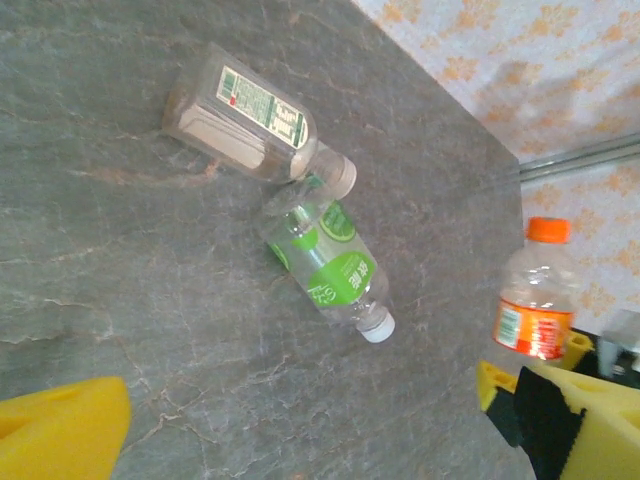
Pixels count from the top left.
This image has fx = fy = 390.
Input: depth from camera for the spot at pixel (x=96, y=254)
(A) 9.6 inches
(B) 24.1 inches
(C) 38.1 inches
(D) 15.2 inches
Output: (A) 9.6 inches
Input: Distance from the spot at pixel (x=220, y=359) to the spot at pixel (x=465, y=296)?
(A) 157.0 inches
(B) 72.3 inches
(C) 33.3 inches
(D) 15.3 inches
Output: (D) 15.3 inches
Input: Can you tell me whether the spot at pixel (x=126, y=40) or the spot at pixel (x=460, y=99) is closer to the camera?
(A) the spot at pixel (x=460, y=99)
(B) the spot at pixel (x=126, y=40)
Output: (B) the spot at pixel (x=126, y=40)
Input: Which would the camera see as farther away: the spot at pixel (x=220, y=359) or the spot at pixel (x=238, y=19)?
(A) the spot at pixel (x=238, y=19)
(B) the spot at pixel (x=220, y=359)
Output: (A) the spot at pixel (x=238, y=19)
